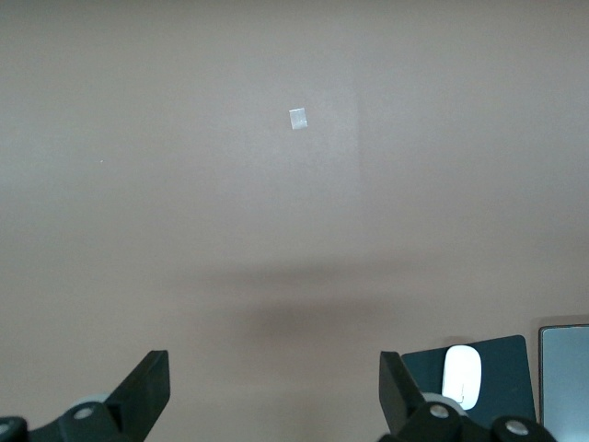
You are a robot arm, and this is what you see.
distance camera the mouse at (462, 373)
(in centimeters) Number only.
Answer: 56.2
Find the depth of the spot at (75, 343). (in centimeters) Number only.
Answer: 61.8
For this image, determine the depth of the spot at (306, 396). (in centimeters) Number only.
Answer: 61.0
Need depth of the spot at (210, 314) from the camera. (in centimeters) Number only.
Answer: 59.8
